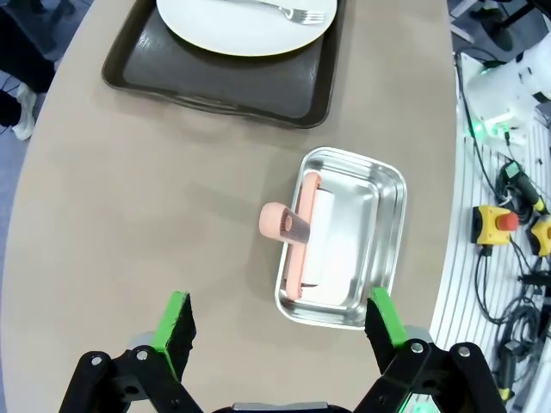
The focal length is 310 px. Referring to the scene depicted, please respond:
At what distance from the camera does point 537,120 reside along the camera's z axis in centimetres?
65.6

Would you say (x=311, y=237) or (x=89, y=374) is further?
(x=311, y=237)

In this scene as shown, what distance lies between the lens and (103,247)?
0.33m

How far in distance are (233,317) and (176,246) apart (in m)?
0.10

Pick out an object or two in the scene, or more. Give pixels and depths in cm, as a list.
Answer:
- steel pan (369, 198): 38.3 cm
- white roller-type cleaner (315, 242): 32.0 cm

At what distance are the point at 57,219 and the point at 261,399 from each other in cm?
33.6

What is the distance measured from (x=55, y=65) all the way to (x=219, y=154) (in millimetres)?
1297

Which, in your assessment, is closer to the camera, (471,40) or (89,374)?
(89,374)

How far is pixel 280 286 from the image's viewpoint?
1.013ft

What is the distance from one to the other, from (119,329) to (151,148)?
0.22m

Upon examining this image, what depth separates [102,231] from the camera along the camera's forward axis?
32.8 centimetres

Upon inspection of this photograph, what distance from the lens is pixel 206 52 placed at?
0.37 metres

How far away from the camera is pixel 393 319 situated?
0.360 feet

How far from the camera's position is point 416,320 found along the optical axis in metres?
0.38

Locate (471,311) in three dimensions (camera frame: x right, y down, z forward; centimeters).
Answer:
(42.7, 21.6, 56.1)

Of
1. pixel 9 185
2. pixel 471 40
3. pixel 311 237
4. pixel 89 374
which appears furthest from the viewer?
pixel 471 40

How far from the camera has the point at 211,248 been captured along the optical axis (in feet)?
1.14

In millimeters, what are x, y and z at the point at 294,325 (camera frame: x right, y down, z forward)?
(24, 136, 356)
